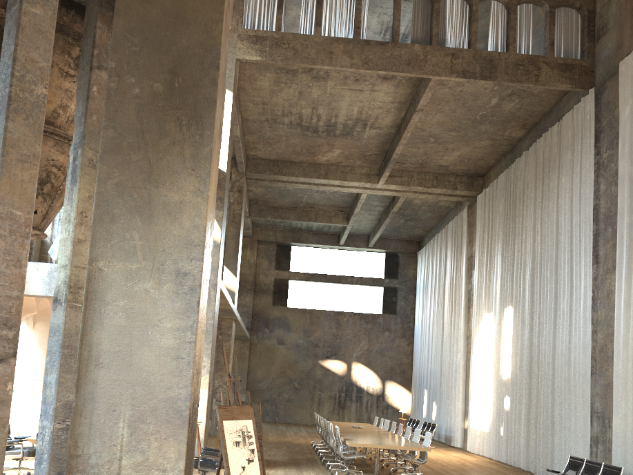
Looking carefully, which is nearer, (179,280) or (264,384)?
(179,280)

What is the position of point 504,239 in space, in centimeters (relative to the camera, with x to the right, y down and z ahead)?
(553, 10, 1813)

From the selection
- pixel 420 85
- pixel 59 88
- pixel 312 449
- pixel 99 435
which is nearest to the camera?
pixel 99 435

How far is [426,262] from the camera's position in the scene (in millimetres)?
27907

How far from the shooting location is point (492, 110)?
54.9ft

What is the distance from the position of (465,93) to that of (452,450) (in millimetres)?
11421

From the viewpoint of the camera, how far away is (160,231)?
5873mm

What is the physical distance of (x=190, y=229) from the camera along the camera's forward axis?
590 centimetres

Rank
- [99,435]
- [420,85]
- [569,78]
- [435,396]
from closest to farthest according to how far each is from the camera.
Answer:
1. [99,435]
2. [569,78]
3. [420,85]
4. [435,396]

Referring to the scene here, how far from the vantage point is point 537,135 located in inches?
677

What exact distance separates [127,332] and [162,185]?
1463mm

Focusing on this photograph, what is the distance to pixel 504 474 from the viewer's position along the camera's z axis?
14.2 meters

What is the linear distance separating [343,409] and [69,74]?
23.2 m

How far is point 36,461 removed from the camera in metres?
6.43

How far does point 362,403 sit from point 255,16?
63.7 feet

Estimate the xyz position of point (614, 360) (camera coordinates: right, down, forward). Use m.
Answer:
(5.69, 2.35, 11.51)

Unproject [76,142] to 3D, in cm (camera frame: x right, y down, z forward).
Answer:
(-281, -110, 727)

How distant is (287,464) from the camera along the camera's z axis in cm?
1313

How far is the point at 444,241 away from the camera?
24.9 m

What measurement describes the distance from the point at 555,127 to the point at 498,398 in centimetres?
746

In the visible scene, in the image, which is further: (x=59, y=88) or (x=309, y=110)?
(x=309, y=110)

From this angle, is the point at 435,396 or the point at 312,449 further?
the point at 435,396

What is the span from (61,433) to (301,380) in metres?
22.8
